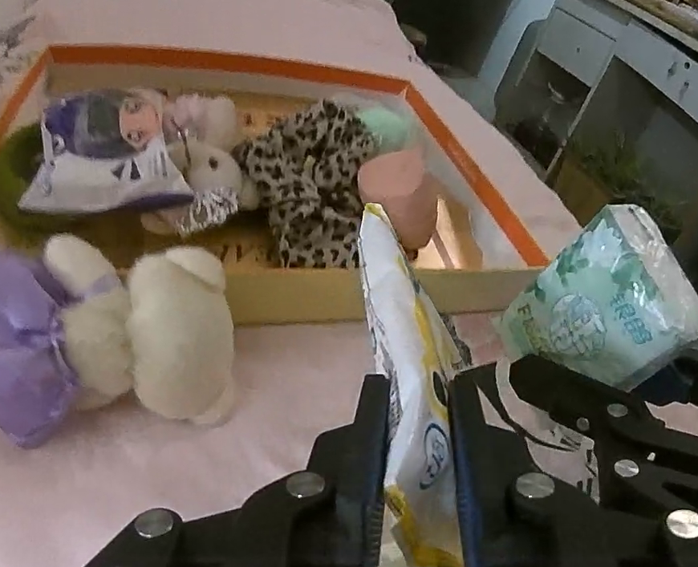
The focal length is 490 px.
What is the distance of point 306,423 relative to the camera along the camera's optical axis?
0.605ft

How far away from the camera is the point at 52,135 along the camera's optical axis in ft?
0.61

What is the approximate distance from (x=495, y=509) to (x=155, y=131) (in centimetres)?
20.8

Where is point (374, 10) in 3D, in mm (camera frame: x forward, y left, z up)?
(693, -28, 431)

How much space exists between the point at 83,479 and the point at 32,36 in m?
0.44

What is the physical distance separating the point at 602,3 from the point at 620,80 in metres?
0.25

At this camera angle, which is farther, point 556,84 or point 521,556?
point 556,84

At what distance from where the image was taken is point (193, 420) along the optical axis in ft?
0.56

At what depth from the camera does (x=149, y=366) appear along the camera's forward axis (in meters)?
0.15

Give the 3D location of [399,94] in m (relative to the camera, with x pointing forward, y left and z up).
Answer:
(0.397, -0.040, 0.161)

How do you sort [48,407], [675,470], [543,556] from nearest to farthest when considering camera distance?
[543,556]
[675,470]
[48,407]

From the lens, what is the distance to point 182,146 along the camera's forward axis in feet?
0.70

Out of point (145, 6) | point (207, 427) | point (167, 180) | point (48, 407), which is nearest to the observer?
point (48, 407)

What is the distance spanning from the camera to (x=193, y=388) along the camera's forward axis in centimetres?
15.8

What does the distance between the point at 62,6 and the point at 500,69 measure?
236.7 centimetres

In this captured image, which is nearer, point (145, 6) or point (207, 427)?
point (207, 427)

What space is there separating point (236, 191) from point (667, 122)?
1.63 m

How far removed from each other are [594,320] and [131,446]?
165 millimetres

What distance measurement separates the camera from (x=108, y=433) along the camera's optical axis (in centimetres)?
15.6

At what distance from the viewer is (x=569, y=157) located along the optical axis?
139.9 cm

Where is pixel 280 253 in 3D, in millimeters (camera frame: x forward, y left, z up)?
(229, 32, 14)

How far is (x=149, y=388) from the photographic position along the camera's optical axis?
152mm

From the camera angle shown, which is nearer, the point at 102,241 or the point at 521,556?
the point at 521,556
